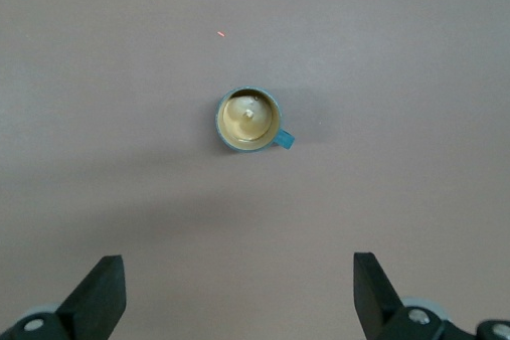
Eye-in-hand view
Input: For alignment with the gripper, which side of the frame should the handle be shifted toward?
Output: Left.
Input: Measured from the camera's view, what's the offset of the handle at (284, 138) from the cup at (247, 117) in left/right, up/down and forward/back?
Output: Right: 5.3 centimetres, down: 3.1 centimetres, back: 1.2 centimetres.
